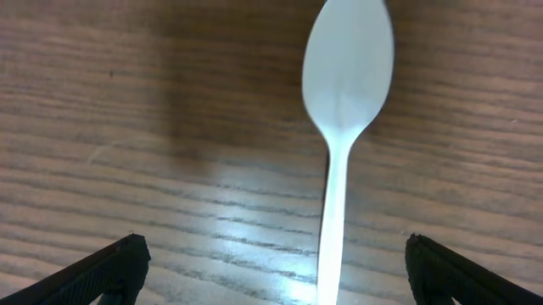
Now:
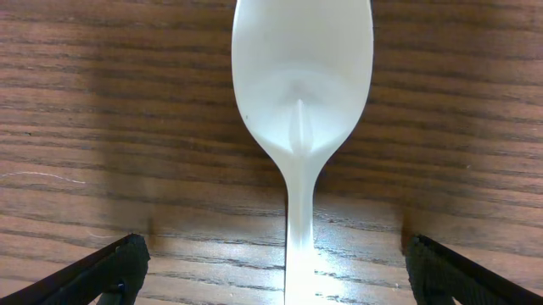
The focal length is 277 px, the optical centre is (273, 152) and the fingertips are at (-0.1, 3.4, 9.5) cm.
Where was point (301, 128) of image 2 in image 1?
[343, 112]
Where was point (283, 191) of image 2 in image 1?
[324, 158]
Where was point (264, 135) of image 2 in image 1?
[316, 112]
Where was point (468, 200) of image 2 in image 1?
[451, 170]
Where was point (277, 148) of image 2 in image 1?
[325, 126]
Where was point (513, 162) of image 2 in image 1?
[481, 144]
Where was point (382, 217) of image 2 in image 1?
[392, 180]
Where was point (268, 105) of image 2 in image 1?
[322, 92]
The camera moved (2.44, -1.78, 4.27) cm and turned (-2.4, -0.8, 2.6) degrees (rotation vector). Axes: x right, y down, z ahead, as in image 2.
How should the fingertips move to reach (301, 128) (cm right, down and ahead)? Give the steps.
Same point in image 1: (343, 112)
Lens distortion: small
Without the rotation = (343, 112) rotated by (2.4, 0.8, -2.6) degrees = (345, 97)
Disparity in x = 345 - 301 = 44 px
Pixels from centre = 345 - 273 = 72 px
Depth = (focal length * move right - pixels from centre * move ahead) / disparity = (277 * 2.44 - 72 * 4.27) / 44 = (675.88 - 307.44) / 44 = 368.44 / 44 = 8.4 cm
Right of the camera = (x - centre x) * depth / focal length = (301 - 273) * 8.4 / 277 = 0.8 cm
Down from the camera = (y - centre y) * depth / focal length = (128 - 152) * 8.4 / 277 = -0.7 cm
From the fingertips = (right, down, depth) - fingertips = (0.8, -0.7, 8.4) - (-0.1, 3.4, 9.5) = (0.9, -4.1, -1.1) cm
Between the fingers? no
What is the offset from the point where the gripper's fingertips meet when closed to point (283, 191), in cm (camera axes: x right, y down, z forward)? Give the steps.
Same point in image 1: (324, 158)
Lens distortion: small
Without the rotation = (324, 158) rotated by (2.4, 0.8, -2.6) degrees = (328, 144)
Disparity in y = 144 - 191 = -47 px
Pixels from centre = 144 - 152 = -8 px
Depth = (focal length * move down - pixels from centre * move ahead) / disparity = (277 * (-1.78) - (-8) * 4.27) / (-47) = (-493.06 - (-34.16)) / (-47) = -458.9 / (-47) = 9.8 cm
Right of the camera = (x - centre x) * depth / focal length = (283 - 273) * 9.8 / 277 = 0.4 cm
Down from the camera = (y - centre y) * depth / focal length = (191 - 152) * 9.8 / 277 = 1.4 cm
From the fingertips = (right, down, depth) - fingertips = (0.4, 1.4, 9.8) - (-0.1, 3.4, 9.5) = (0.5, -2.0, 0.3) cm
Between the fingers? maybe
